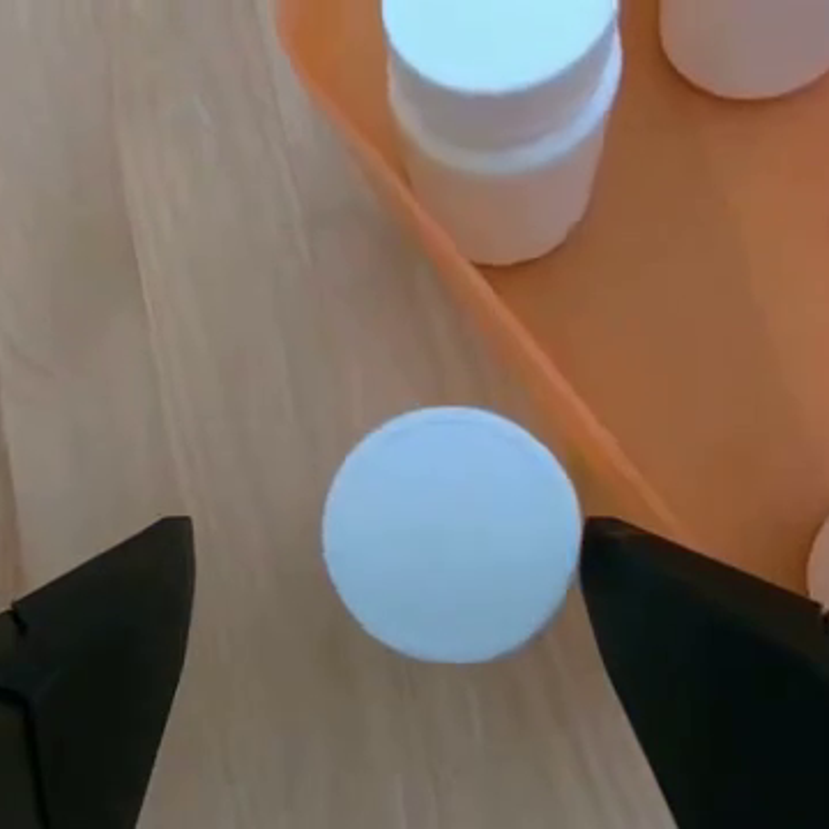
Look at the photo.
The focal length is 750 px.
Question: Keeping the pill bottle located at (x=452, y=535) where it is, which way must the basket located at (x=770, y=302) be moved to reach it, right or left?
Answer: left

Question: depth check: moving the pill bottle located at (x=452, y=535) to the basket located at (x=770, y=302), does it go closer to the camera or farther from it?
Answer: farther

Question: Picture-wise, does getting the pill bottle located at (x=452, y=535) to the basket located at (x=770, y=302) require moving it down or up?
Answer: up

